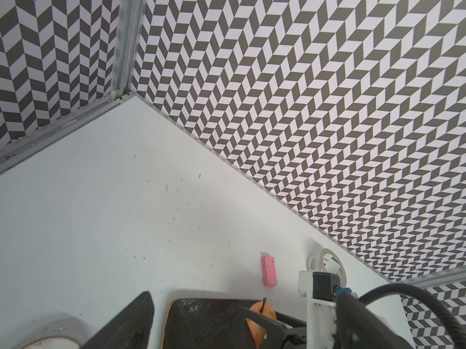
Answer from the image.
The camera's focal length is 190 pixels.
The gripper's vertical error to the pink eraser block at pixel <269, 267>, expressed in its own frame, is 27.4 centimetres down.
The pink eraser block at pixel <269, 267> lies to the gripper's right.
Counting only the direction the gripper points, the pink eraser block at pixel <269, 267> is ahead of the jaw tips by 27.3 centimetres.
